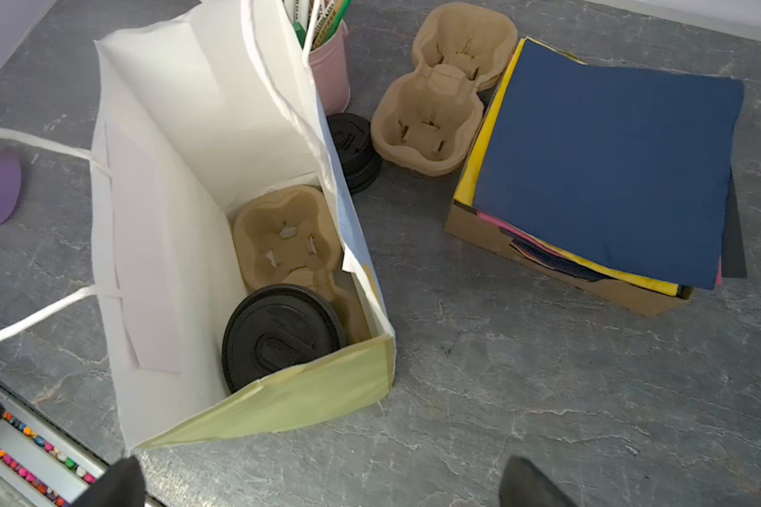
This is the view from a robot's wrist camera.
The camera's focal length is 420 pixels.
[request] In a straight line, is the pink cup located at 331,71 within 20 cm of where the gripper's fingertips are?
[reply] no
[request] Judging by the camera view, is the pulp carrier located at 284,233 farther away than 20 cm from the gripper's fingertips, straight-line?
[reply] yes
